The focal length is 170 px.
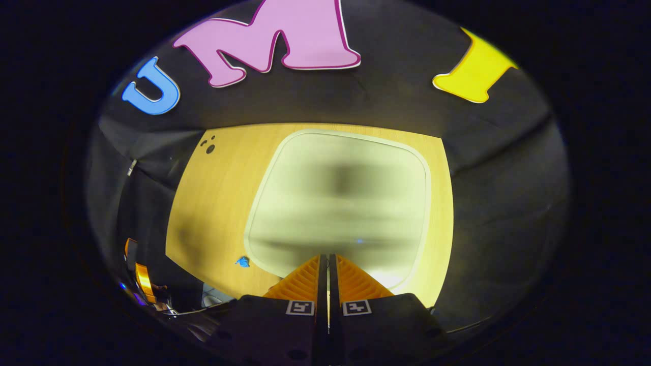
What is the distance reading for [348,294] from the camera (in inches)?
3.19

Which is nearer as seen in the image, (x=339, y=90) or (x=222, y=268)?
(x=339, y=90)

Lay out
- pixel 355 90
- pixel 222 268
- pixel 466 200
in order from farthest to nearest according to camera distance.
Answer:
pixel 466 200 > pixel 222 268 > pixel 355 90

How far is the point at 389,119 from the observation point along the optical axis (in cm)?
42.1

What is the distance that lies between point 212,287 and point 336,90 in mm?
802

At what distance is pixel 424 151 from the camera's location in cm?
47.9

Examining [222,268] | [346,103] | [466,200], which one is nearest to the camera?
[346,103]

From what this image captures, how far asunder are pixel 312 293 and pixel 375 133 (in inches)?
21.33

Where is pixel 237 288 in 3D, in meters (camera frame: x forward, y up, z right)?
(0.386, -0.368, -0.284)

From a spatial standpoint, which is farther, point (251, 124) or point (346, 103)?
point (251, 124)

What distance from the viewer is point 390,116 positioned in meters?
0.40

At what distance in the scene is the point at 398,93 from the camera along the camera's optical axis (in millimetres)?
282

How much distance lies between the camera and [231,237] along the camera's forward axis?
45.2cm

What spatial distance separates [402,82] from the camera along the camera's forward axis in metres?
0.24

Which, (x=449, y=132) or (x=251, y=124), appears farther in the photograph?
(x=251, y=124)

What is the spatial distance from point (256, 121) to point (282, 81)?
0.31 metres

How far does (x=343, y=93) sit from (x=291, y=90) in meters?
0.12

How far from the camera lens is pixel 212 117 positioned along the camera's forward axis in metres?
0.47

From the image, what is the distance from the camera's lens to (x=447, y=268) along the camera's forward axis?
33.4 centimetres

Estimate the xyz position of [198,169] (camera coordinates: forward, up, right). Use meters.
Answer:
(0.579, 0.105, -0.575)

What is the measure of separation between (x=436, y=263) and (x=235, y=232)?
0.62 metres

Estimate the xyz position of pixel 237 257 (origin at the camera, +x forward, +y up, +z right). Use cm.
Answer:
(42.6, -24.3, -27.4)

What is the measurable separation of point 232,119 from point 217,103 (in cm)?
15.1
